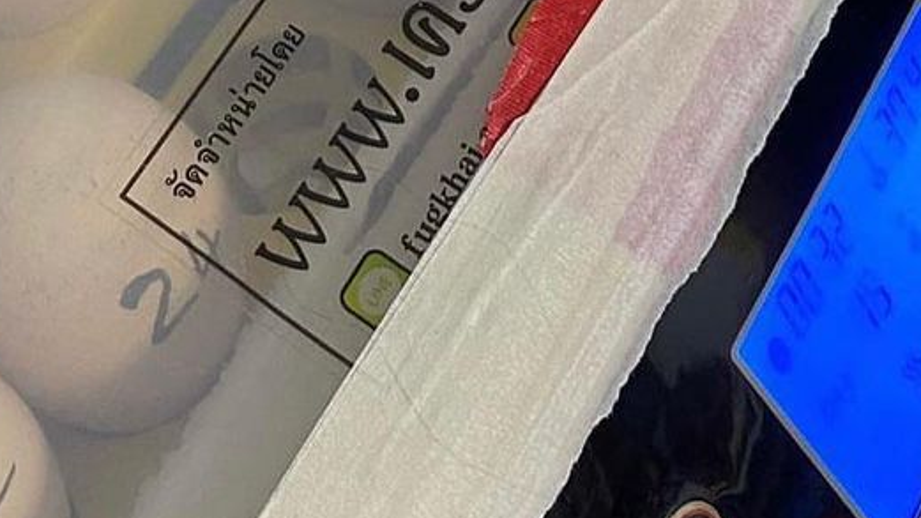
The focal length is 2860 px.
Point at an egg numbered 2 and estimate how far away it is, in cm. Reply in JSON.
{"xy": [89, 251], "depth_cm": 37.2}
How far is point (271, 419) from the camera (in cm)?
35.6
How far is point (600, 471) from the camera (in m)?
0.342
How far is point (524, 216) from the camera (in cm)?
34.3
